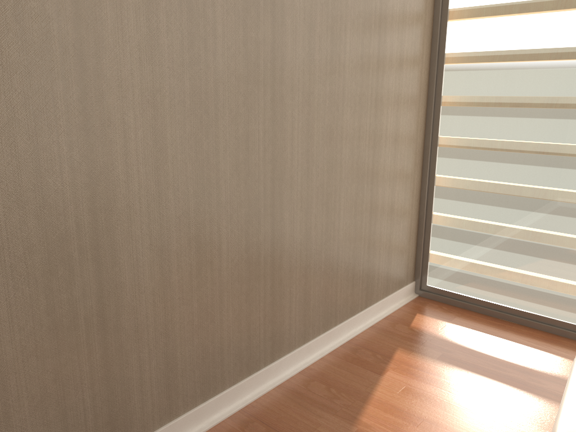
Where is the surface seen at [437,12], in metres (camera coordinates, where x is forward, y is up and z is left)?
(3.64, 1.49, -1.09)

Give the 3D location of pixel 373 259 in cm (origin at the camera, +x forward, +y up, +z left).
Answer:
(356, -31, -61)

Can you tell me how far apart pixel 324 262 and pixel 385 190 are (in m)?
0.79

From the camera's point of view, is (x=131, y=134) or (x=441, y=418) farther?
(x=441, y=418)

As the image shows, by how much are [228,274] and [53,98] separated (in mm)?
1149

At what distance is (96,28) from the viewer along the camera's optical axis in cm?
177

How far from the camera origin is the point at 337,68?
288 cm

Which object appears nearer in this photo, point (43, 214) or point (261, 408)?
point (43, 214)

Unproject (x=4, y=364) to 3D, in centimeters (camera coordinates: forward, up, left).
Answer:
(171, -51, 97)

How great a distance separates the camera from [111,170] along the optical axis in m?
1.90

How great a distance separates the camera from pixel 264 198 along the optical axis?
2.58 meters

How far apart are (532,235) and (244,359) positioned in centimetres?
221

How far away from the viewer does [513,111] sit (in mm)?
3446

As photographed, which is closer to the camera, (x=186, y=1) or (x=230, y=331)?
(x=186, y=1)

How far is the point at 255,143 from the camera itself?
2465 mm

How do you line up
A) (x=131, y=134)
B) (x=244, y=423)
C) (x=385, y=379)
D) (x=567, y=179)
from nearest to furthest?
1. (x=131, y=134)
2. (x=244, y=423)
3. (x=385, y=379)
4. (x=567, y=179)

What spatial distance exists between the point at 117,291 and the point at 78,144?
0.60m

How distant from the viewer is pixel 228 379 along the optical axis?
2590mm

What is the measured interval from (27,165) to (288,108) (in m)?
1.35

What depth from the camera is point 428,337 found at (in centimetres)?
344

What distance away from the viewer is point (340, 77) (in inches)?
115

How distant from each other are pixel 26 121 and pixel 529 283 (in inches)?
131

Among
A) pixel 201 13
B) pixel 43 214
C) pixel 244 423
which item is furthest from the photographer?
pixel 244 423
